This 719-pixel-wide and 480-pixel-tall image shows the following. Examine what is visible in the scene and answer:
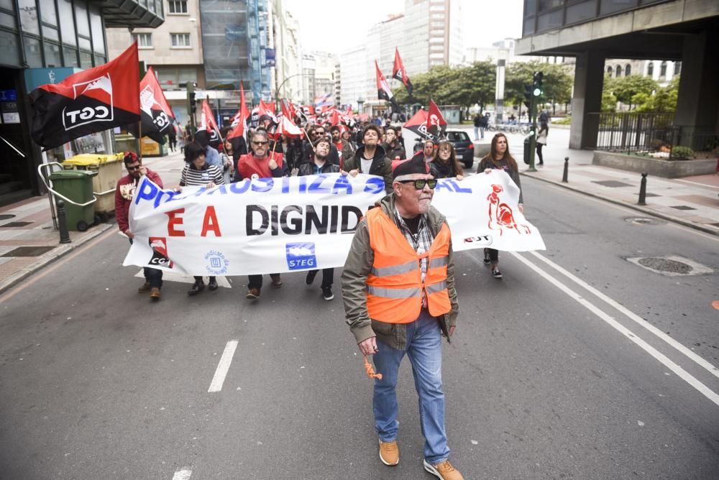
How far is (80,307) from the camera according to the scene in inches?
283

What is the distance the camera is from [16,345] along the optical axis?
602cm

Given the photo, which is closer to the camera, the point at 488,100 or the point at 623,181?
the point at 623,181

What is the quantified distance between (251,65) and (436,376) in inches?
2223

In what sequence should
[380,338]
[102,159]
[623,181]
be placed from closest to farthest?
[380,338]
[102,159]
[623,181]

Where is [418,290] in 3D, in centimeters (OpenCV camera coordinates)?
(37, 32, 345)

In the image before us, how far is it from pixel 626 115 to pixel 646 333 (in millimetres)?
21432

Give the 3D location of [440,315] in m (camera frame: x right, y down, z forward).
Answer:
(0.52, 0.48, 3.55)

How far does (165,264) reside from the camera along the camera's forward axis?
282 inches

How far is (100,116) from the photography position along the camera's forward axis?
25.3 ft

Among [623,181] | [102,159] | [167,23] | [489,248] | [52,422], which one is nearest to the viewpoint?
[52,422]

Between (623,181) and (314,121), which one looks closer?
(623,181)

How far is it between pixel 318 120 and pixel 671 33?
1772 cm

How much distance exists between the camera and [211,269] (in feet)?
23.3

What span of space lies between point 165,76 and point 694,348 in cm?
5653

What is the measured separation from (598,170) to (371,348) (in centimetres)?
2029

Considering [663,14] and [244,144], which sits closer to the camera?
[244,144]

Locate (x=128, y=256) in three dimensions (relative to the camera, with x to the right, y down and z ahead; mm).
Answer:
(-3029, 221, 7254)

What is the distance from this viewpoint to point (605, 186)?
17.1 meters

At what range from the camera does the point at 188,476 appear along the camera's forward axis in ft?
12.0

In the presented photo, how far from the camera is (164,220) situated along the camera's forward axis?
23.4 ft

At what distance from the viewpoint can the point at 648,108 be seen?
33.2 metres

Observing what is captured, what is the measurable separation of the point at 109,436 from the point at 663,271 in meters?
7.81
